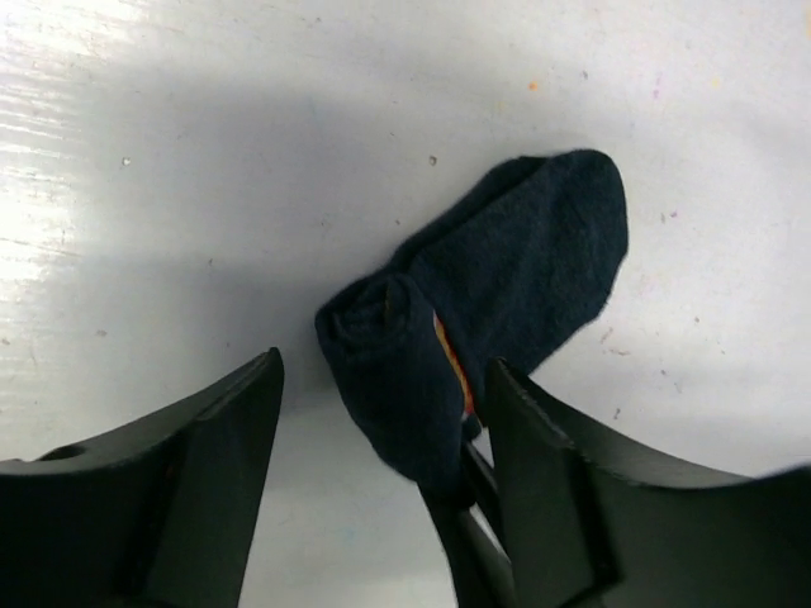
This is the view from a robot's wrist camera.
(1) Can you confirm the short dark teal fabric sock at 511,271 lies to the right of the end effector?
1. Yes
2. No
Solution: 1
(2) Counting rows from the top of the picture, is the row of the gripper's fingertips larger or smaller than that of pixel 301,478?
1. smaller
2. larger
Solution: 1
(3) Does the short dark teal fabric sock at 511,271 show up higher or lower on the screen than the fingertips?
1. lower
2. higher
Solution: 2
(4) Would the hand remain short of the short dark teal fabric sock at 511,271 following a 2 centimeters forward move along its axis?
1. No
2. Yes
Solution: 2
